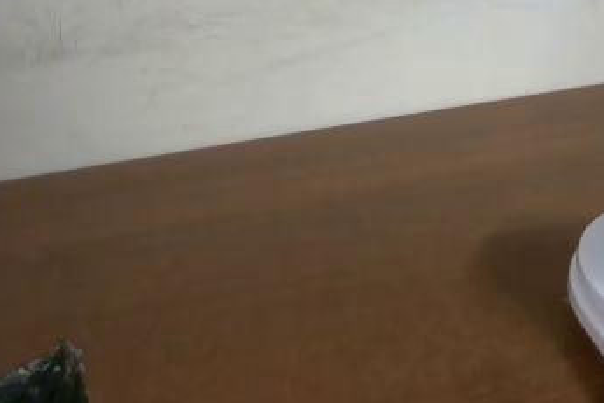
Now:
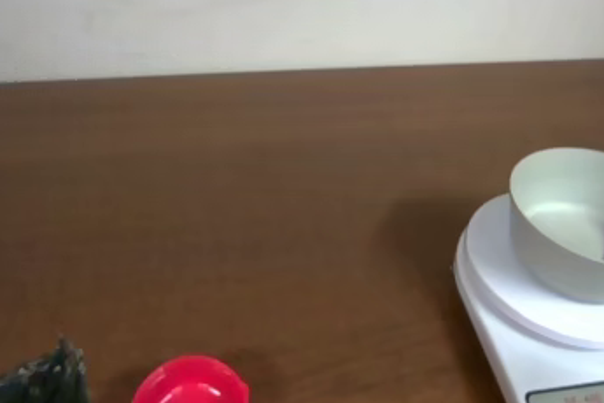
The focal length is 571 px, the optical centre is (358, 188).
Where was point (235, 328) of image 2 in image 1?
[321, 389]
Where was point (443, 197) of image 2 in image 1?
[544, 224]
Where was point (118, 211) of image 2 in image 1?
[188, 275]
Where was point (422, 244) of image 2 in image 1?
[526, 277]
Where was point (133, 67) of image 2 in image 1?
[199, 139]
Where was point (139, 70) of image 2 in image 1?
[205, 142]
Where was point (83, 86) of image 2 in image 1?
[151, 163]
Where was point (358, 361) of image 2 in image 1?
out of view
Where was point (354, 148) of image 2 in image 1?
[433, 187]
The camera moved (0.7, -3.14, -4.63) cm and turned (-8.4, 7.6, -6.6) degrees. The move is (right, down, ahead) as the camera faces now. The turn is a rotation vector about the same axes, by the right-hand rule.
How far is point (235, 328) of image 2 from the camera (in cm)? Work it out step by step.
Same point in image 1: (321, 389)
Lens distortion: small
Without the rotation = (321, 389) rotated by (8.4, -7.6, 6.6) degrees = (229, 292)
Shift in y = 292 − 328 = -36 px
Pixels from centre = 292 − 188 = 104 px
Depth = (focal length × move down − pixels from centre × move ahead) / shift = (571 × (-3.14) − 104 × (-4.63)) / (-36) = (-1792.94 − (-481.52)) / (-36) = -1311.42 / (-36) = 36.4 cm
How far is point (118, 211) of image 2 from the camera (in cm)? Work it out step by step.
Same point in image 1: (188, 275)
Lens distortion: small
Without the rotation = (188, 275) rotated by (8.4, -7.6, 6.6) degrees = (99, 168)
Shift in y = 168 − 211 = -43 px
Pixels from centre = 168 − 188 = -20 px
Depth = (focal length × move down − pixels from centre × move ahead) / shift = (571 × (-3.14) − (-20) × (-4.63)) / (-43) = (-1792.94 − 92.6) / (-43) = -1885.54 / (-43) = 43.8 cm
